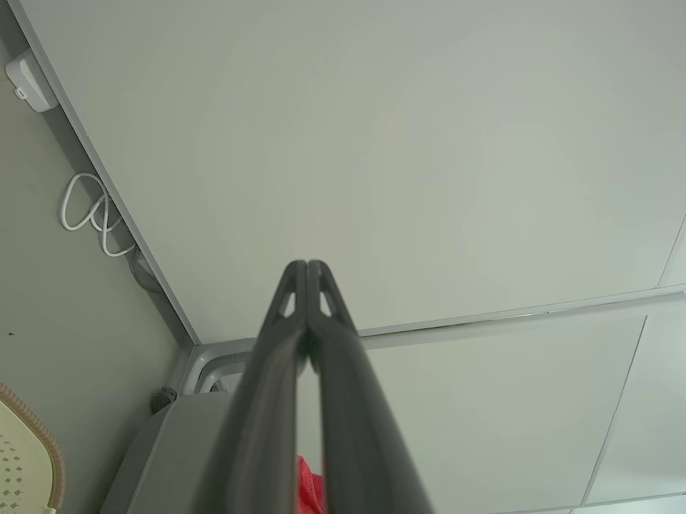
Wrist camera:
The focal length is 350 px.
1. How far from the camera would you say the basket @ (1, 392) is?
approx. 339 millimeters
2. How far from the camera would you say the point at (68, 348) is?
approx. 613 millimeters
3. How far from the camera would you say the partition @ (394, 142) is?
approx. 671 millimeters
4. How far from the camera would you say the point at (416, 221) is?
approx. 768 millimeters
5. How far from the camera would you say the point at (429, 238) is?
approx. 792 millimeters
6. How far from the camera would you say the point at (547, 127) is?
approx. 665 millimeters
